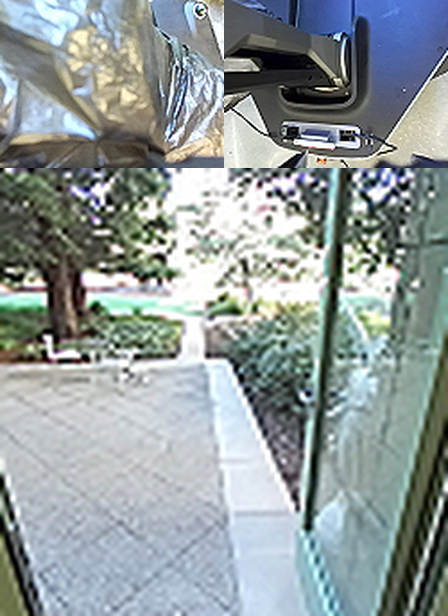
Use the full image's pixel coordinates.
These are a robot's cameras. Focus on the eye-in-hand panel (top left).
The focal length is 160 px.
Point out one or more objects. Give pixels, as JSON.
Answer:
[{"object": "trash bag", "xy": [104, 81]}]

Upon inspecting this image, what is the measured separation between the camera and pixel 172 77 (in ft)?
0.421

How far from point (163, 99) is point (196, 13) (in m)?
0.530

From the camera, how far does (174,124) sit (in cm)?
12.4

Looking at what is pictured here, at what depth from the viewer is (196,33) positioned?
1.766ft

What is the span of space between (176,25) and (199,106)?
488 mm

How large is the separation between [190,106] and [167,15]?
0.507 metres

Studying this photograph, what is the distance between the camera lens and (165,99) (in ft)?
0.398

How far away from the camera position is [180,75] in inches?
5.25

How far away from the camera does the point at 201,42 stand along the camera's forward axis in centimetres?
53.2

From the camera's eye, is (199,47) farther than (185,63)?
Yes

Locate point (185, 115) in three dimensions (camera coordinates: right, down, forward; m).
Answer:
(0.055, 0.024, 0.127)

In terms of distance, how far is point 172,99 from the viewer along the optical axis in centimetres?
12.4

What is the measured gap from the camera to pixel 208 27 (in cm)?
54.1

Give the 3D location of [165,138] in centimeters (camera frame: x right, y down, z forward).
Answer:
(3.7, 3.9, 11.8)

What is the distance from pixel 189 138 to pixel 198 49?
1.510 ft
